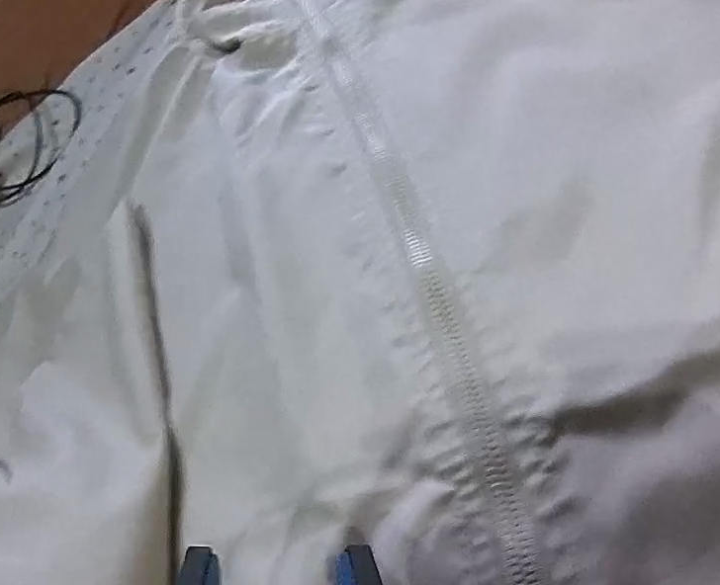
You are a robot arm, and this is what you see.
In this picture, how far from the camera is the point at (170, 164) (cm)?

34.2

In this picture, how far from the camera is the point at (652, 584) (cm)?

11.7

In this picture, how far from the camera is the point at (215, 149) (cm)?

31.4

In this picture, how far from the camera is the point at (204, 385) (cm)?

24.0

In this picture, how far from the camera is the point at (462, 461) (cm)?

16.1

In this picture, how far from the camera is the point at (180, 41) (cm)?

38.7

